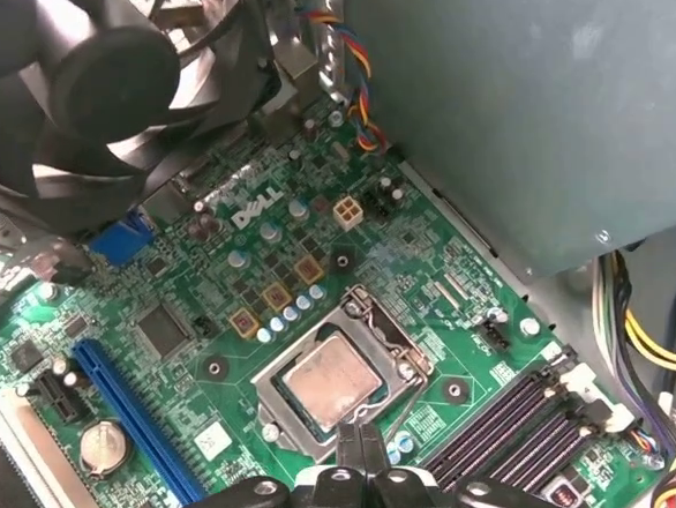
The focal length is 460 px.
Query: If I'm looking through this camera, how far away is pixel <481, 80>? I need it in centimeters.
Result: 13.7cm
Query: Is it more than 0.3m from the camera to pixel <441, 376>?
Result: no
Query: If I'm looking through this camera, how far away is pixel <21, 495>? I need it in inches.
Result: 7.2in
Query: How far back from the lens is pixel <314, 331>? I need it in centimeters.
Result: 19.8cm
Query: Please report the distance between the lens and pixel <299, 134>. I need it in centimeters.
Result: 21.9cm
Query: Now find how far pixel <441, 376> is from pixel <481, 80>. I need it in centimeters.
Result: 12.1cm
